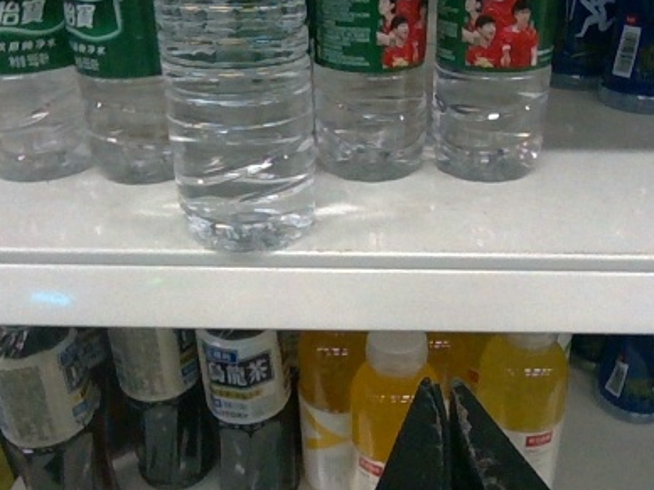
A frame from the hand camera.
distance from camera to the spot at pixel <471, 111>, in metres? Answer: Somewhere near 0.356 metres.
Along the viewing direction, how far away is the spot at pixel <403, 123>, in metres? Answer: The spot at pixel <403, 123> sits about 0.364 metres away.
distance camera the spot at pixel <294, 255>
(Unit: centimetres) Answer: Maybe 30.9 centimetres.
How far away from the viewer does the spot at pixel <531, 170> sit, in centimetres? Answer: Looks like 38.6 centimetres.
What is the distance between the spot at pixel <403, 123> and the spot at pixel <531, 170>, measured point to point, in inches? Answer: About 3.3 inches.
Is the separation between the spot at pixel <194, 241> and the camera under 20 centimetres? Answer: no
